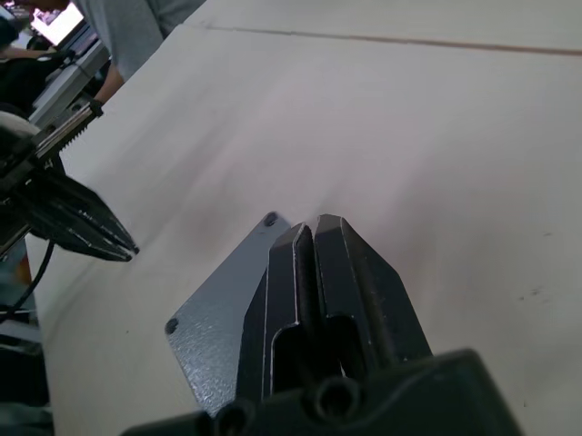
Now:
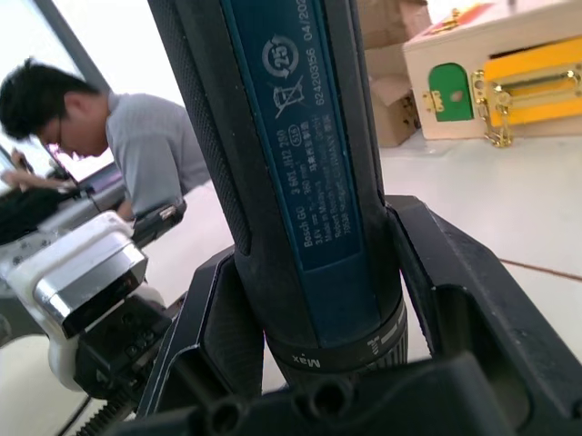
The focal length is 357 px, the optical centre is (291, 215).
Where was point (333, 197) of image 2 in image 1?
moved
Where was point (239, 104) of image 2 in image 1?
moved
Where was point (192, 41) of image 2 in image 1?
moved
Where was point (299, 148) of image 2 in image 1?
moved
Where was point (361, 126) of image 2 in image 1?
moved
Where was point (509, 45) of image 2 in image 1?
out of view
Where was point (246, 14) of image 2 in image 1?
moved
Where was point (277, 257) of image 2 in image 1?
moved
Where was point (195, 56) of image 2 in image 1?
moved
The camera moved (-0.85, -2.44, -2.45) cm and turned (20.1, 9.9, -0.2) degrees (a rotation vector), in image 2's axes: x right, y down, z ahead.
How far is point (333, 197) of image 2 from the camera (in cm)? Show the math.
Match in image 1: it moved, so can't triangulate
Depth ≈ 6.5 cm
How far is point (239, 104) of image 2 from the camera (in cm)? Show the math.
Match in image 1: it moved, so can't triangulate
Depth ≈ 5.8 cm
